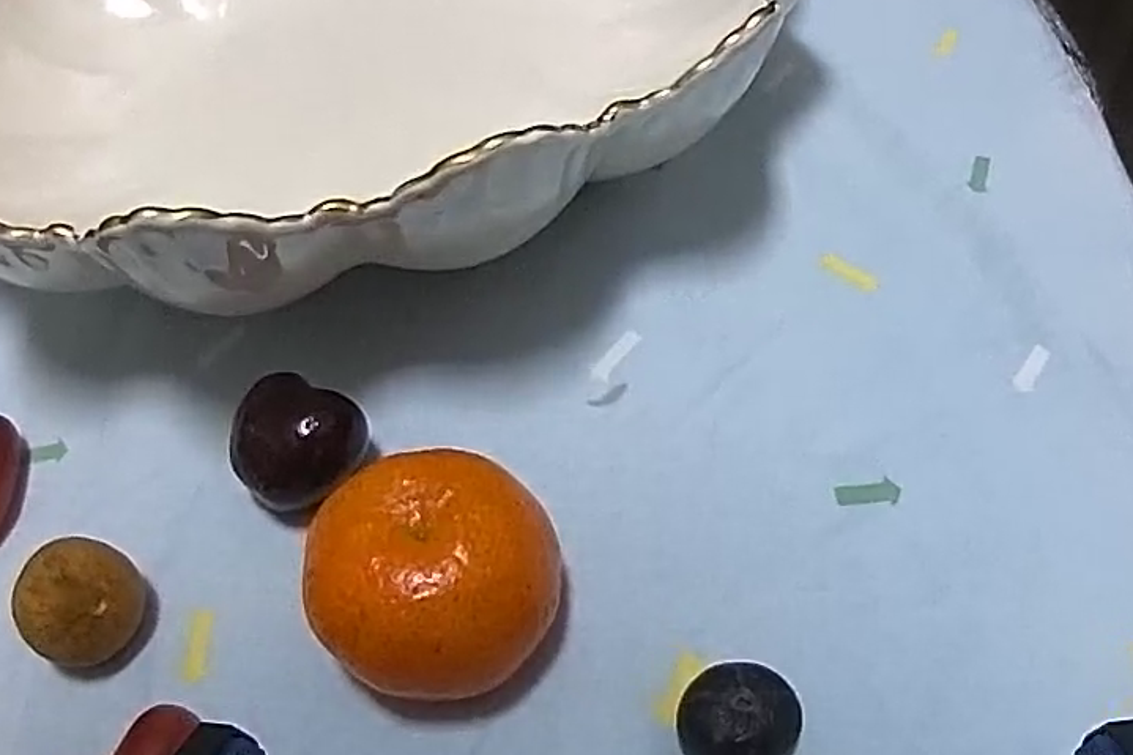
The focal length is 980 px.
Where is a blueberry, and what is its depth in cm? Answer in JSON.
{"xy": [736, 710], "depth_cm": 16.6}
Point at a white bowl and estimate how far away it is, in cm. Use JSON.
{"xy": [290, 33], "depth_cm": 28.2}
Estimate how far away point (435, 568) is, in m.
0.156
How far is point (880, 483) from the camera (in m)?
0.202
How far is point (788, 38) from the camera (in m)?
0.288
